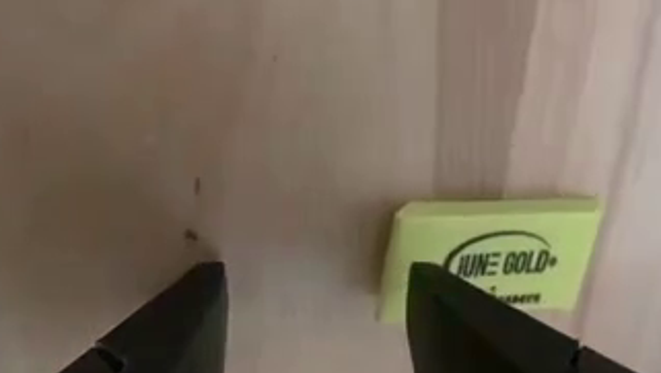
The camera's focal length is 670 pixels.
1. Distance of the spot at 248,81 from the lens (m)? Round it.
Approx. 0.10 m
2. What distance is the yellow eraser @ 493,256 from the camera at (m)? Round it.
Approx. 0.12 m
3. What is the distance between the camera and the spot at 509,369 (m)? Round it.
Approx. 0.07 m
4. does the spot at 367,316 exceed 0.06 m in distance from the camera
Yep
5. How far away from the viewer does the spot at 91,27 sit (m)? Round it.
Approx. 0.09 m
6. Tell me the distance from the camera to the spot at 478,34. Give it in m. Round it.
Approx. 0.11 m
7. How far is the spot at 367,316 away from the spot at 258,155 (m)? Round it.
Approx. 0.04 m
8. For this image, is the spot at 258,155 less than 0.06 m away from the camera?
Nope
